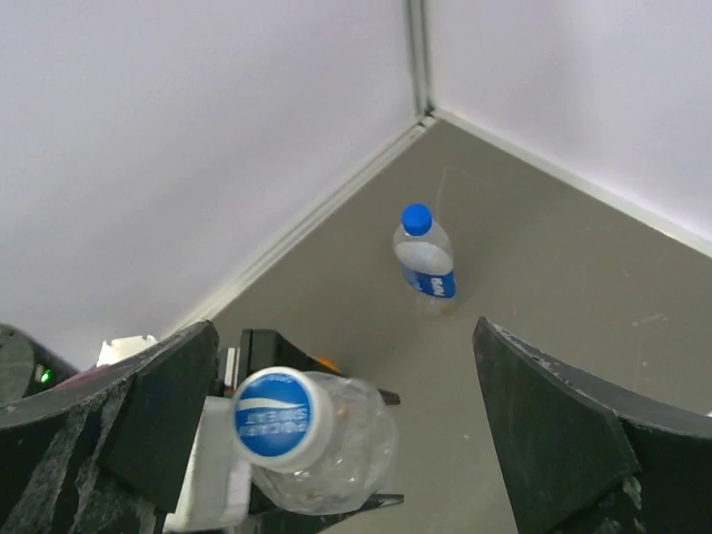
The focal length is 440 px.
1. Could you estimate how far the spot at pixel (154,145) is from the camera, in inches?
Depth: 22.0 inches.
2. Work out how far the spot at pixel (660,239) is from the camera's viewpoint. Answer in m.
It's roughly 0.632 metres from the lens.
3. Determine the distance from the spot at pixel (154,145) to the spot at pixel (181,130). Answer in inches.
Close to 1.6 inches.
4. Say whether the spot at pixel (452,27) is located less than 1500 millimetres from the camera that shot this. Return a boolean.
true
